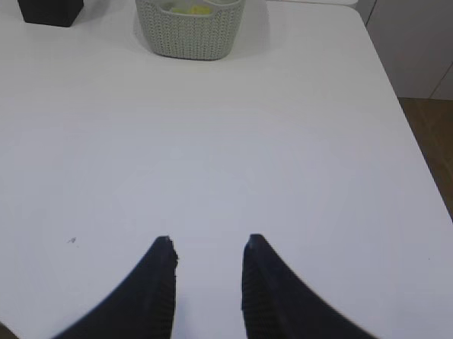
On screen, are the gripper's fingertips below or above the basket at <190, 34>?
Below.

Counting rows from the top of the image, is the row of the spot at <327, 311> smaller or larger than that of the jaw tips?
Larger.

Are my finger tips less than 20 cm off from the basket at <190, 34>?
No.

